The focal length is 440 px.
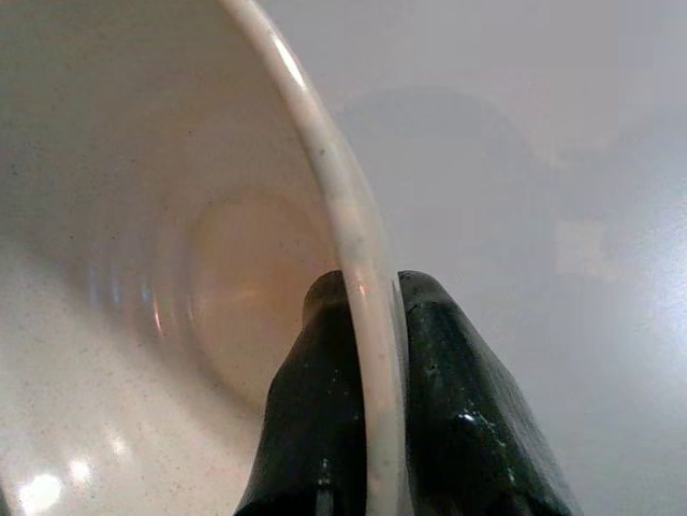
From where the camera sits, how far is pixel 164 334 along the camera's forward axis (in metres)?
0.147

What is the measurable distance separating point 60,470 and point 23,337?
0.149 feet

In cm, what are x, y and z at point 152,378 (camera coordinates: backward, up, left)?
(-14.7, -4.1, 6.4)

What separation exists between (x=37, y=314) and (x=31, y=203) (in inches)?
1.48

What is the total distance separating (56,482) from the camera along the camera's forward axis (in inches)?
5.52

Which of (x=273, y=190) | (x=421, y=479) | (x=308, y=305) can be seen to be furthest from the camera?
(x=273, y=190)

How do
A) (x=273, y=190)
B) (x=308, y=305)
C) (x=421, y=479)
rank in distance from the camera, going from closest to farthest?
(x=421, y=479) < (x=308, y=305) < (x=273, y=190)

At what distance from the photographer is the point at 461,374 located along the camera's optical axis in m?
0.060

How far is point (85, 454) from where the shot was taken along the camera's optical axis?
14.4 centimetres

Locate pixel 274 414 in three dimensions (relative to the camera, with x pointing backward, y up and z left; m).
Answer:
(-0.061, -0.022, 0.009)

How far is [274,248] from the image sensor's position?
0.125 m

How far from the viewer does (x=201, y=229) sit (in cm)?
13.7

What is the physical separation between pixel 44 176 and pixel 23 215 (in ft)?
0.049

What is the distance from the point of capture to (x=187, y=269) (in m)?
0.142

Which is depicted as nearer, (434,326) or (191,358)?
(434,326)

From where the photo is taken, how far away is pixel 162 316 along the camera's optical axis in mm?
147

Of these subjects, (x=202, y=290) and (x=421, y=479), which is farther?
(x=202, y=290)

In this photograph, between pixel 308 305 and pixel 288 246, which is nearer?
pixel 308 305

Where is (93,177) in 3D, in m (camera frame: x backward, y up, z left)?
(-0.137, 0.025, 0.078)

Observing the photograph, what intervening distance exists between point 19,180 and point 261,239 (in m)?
0.079

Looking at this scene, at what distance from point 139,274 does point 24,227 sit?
38 mm

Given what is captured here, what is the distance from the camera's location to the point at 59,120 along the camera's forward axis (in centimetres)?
12.6
